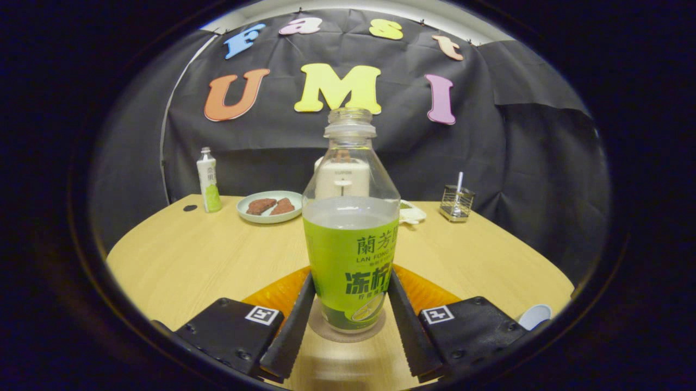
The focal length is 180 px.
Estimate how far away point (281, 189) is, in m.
0.612
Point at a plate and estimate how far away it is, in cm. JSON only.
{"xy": [264, 219], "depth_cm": 36.5}
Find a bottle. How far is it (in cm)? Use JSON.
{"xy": [351, 199], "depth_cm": 9.0}
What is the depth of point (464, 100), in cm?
58.4
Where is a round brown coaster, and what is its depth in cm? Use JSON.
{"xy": [319, 326], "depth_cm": 13.7}
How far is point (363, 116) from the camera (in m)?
0.095
